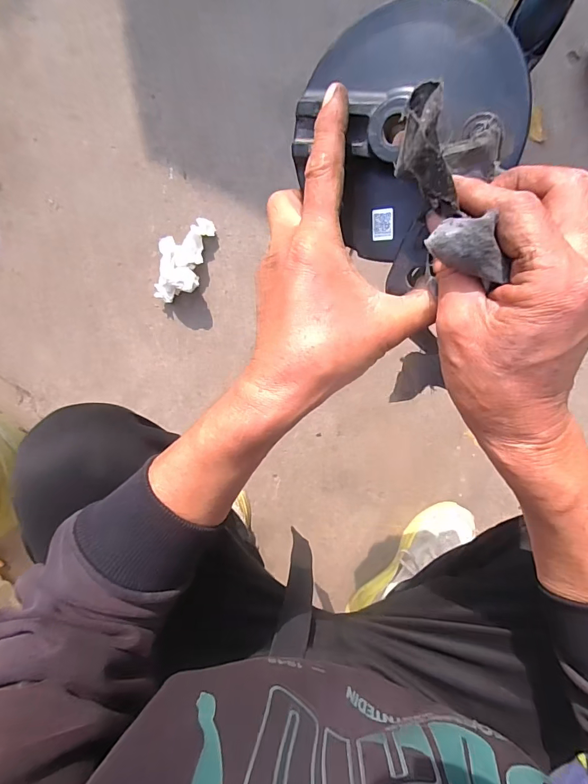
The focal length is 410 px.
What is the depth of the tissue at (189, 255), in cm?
62.4
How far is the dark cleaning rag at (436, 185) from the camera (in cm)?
19.7
